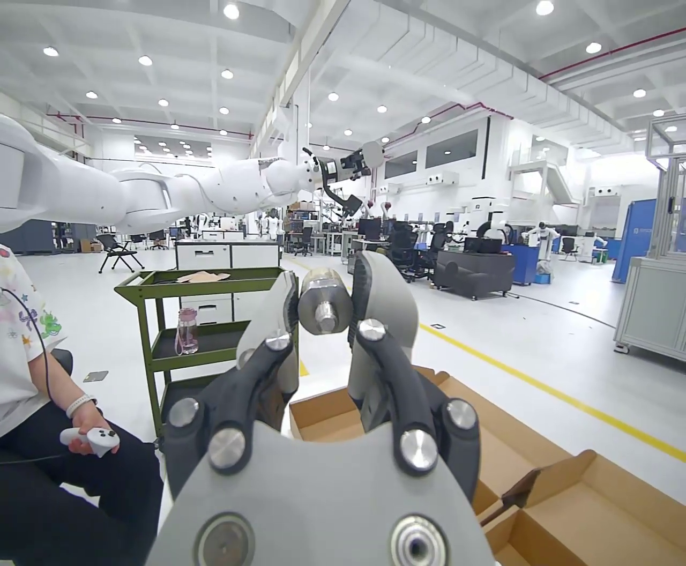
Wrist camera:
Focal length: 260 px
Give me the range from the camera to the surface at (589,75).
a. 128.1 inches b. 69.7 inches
a. 128.1 inches
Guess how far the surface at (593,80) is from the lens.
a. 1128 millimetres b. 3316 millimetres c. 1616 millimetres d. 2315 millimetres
b. 3316 millimetres
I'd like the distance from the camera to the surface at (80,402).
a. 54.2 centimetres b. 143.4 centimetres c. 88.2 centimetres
a. 54.2 centimetres
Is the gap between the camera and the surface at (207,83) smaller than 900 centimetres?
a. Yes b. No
a. Yes
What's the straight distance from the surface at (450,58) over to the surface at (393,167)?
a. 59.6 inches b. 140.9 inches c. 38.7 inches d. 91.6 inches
b. 140.9 inches
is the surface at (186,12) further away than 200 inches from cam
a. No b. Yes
a. No
